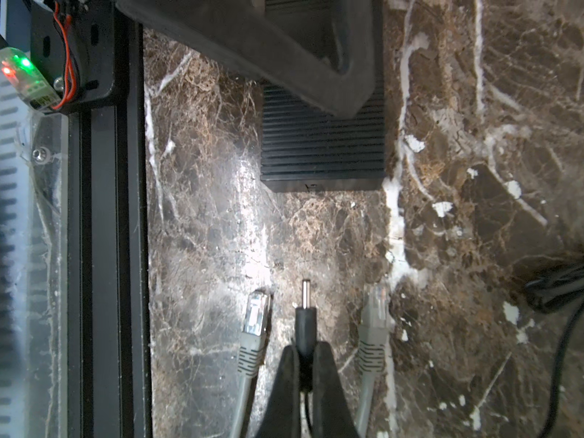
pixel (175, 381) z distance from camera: 163 mm
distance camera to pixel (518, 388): 123 mm
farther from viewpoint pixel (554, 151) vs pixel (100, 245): pixel (100, 245)
